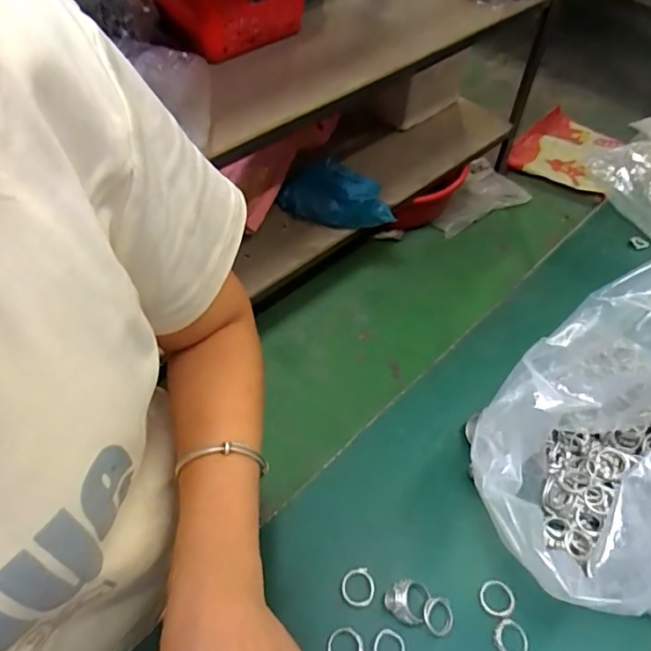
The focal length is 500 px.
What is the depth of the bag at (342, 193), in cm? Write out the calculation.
Opposite edges: (294, 175), (391, 223)
Real span ≈ 27.2 cm
Span in pixels = √((391 − 294)² + (223 − 175)²) = 108 px
Depth = focal length × real span ÷ span in pixels = 500 × 27.2 ÷ 108 = 125.9 cm
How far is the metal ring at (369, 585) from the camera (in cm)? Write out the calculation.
Opposite edges: (358, 567), (358, 608)
Real span ≈ 2.7 cm
Span in pixels = 608 − 567 = 41 px
Depth = focal length × real span ÷ span in pixels = 500 × 2.7 ÷ 41 = 32.9 cm
